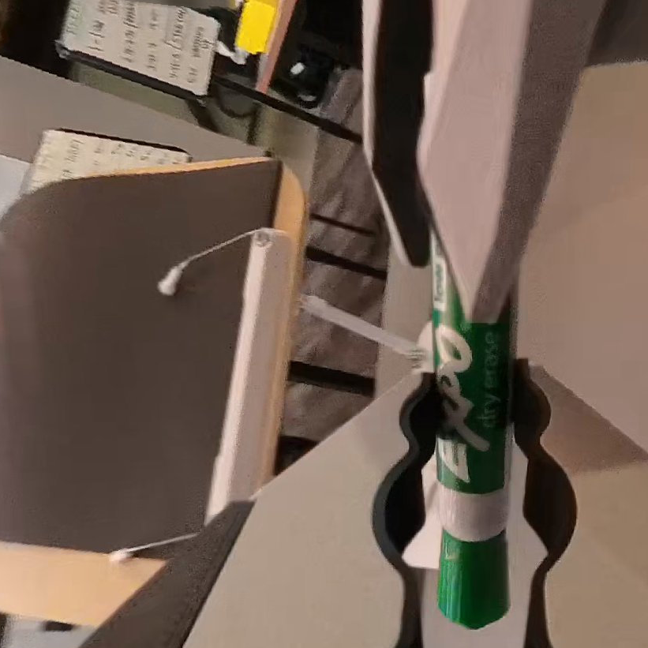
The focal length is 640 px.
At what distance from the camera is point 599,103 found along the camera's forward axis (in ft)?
1.363

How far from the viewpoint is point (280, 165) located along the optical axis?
502mm

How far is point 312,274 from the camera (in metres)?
4.816

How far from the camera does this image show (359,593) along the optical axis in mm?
75

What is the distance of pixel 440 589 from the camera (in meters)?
0.143

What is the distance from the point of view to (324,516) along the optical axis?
0.297 feet

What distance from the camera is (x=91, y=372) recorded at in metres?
0.523

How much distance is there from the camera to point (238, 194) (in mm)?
509
